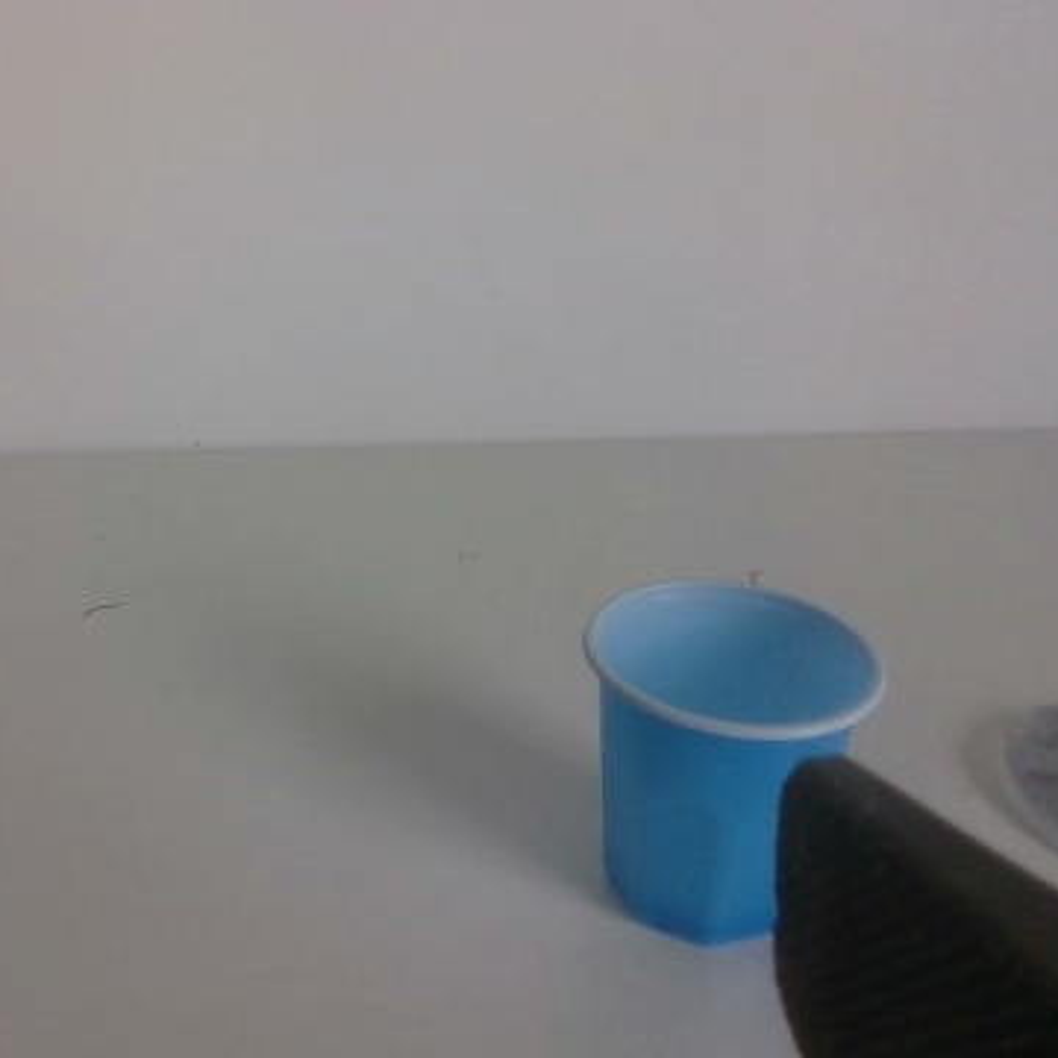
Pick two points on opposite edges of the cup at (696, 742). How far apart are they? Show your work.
Real span ≈ 9.2 cm
Endpoints: (621, 903), (767, 592)
Span in pixels = √((767 - 621)² + (903 - 592)²) = 344 px
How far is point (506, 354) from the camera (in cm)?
62.5
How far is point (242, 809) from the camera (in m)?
0.395
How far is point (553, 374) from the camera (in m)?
0.630
